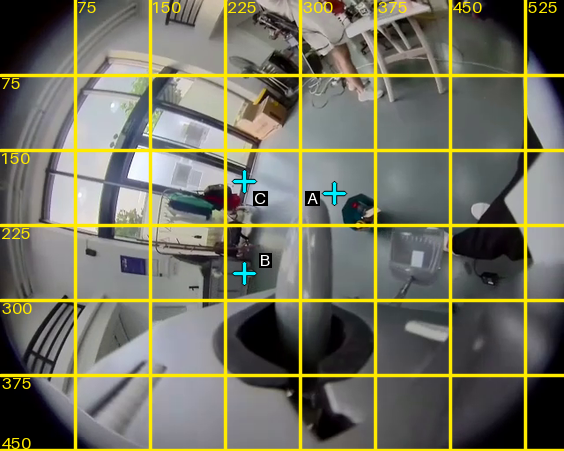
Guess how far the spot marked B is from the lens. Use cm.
Around 208.9cm.

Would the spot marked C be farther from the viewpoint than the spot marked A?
Yes.

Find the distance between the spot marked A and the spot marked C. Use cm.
Around 204.5cm.

